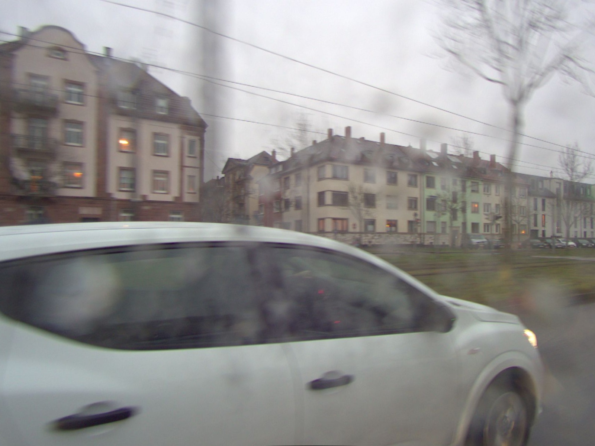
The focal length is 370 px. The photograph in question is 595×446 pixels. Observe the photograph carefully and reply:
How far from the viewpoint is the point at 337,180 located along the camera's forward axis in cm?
4459

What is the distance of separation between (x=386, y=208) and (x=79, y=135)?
115ft

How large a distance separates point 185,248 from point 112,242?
0.28m

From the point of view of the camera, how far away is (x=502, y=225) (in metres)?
8.53

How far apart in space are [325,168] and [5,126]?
30.0 metres

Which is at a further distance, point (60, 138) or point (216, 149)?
point (60, 138)

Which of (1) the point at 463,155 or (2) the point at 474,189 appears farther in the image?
(2) the point at 474,189

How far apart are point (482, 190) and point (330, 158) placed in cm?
2948

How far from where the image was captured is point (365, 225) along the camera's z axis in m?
46.7

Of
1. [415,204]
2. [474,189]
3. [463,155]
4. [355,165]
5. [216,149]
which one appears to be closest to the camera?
[216,149]

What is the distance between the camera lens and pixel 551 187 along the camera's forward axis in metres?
68.1

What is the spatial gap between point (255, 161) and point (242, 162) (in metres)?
41.5

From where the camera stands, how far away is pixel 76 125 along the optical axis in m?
32.1

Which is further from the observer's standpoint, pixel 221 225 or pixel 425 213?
pixel 425 213

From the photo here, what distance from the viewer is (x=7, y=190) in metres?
29.7

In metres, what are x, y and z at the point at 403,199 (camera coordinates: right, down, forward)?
(14.67, -3.08, 49.78)

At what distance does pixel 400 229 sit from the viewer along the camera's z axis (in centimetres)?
4920

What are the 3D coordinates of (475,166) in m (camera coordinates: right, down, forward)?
(12.22, -3.71, 24.59)

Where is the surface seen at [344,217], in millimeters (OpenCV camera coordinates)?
(5927, -577, 45144)

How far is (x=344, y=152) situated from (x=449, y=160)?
20987mm

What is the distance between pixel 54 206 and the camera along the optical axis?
102ft

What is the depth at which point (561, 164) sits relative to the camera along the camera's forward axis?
30.6 metres

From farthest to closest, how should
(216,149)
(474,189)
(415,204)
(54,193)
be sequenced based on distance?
(474,189)
(415,204)
(54,193)
(216,149)
